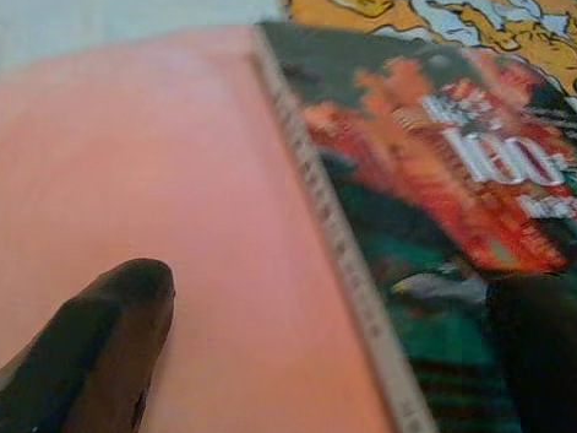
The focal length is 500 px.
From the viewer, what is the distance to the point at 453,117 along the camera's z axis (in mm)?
188

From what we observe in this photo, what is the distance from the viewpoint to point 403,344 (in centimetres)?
11.1

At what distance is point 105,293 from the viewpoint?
3.20 inches

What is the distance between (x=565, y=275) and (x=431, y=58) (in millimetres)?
118

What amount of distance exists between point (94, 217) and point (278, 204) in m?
0.05

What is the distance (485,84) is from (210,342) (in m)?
0.17

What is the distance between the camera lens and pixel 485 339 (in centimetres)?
11.5

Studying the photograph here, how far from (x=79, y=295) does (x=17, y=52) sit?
1.129 ft

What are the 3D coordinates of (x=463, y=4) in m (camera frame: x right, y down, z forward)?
(0.256, -0.309, 0.745)

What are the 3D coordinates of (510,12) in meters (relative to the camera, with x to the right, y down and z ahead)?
(0.346, -0.317, 0.795)

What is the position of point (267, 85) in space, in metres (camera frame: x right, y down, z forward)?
(-0.008, -0.046, 0.180)

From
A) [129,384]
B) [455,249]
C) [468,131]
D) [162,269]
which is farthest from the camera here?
[468,131]

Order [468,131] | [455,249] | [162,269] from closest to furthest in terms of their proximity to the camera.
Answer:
[162,269]
[455,249]
[468,131]

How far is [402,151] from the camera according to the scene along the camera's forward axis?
16.5cm

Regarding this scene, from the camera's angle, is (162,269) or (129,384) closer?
(129,384)

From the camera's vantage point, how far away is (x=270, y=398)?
0.11 metres

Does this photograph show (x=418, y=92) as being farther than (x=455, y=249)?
Yes

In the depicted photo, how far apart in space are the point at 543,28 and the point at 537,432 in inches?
33.94

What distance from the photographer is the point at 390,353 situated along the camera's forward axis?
0.11 metres

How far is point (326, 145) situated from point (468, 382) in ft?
0.27

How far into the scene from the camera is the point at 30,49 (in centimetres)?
36.5

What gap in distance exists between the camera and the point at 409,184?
15.4 cm

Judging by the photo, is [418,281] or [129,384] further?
[418,281]
